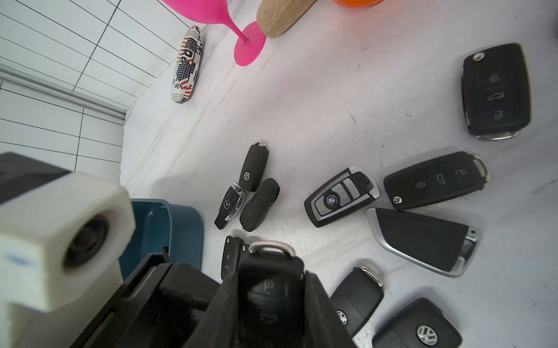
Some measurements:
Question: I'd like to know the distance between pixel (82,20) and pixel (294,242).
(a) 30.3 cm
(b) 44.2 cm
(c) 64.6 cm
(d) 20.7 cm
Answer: (c)

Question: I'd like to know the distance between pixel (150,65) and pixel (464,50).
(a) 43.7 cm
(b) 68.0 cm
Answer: (b)

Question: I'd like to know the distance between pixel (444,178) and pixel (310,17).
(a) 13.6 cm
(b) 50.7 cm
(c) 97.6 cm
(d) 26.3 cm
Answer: (d)

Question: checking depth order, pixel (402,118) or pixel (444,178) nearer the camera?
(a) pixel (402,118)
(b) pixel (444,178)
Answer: (b)

